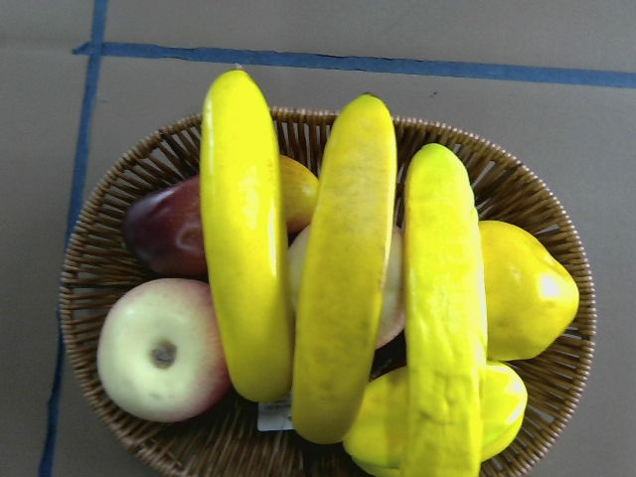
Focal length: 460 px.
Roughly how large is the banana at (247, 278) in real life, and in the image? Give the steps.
Actual size ≈ 17.4 cm
Endpoints: (230, 71), (258, 401)
Size in pixels = √((258 − 230)² + (401 − 71)²) = 331 px
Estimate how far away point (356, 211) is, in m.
0.21
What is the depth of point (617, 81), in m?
0.30
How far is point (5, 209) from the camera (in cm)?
33.4
